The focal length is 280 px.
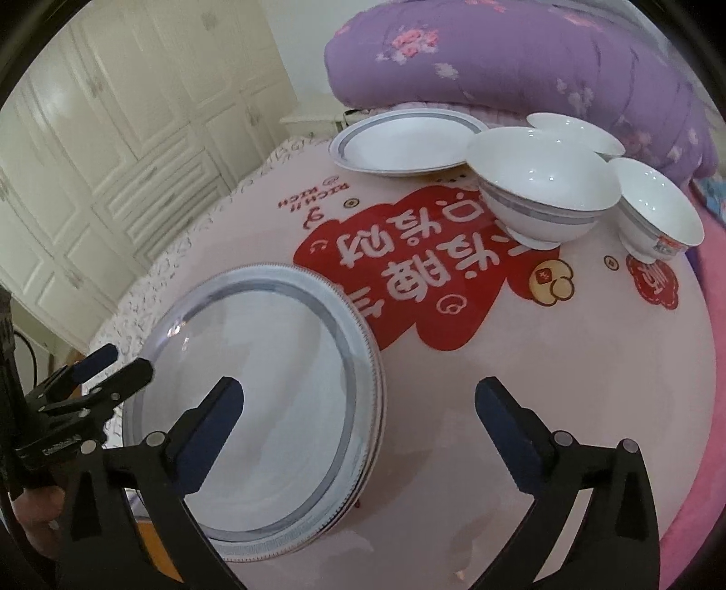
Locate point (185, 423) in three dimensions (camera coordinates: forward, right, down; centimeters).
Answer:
(6.9, -5.3, 3.9)

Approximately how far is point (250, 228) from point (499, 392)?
0.299m

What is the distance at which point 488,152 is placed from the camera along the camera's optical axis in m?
0.188

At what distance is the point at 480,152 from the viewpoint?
0.604 ft

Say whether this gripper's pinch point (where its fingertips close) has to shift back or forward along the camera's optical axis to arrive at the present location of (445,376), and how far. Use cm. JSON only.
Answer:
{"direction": "forward", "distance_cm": 2.9}

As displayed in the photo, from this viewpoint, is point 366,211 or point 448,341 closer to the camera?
point 448,341

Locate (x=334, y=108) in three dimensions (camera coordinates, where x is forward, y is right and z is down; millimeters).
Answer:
(1267, -123, -1036)

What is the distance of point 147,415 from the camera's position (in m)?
0.152

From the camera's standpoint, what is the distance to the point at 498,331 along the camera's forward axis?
16.5cm

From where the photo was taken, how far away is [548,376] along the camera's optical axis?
0.138 m

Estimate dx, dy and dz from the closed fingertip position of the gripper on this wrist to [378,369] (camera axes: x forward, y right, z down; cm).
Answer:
(0.5, 0.9, -0.2)

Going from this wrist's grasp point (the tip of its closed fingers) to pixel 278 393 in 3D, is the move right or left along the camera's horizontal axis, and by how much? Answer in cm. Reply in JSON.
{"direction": "left", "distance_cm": 5.1}

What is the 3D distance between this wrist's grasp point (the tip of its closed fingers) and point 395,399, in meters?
0.042

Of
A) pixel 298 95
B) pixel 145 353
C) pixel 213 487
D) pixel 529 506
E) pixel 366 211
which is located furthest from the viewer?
pixel 298 95

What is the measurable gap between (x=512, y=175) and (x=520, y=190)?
0.014 meters

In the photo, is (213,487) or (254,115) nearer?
(213,487)

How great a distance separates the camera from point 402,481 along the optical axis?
128mm

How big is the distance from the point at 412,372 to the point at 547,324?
0.099 meters

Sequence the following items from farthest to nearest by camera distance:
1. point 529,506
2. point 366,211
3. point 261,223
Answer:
point 261,223, point 366,211, point 529,506

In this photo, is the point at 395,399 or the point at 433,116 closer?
the point at 395,399

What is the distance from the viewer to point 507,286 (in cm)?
18.2

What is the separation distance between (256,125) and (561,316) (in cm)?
204.0

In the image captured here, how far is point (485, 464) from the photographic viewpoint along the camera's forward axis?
0.399 ft

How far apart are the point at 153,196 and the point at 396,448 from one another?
1839 mm

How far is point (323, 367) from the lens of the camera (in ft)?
0.529

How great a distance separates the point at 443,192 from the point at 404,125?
0.170 metres

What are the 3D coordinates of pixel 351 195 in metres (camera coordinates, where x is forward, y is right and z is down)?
(0.289, -0.006, -0.112)
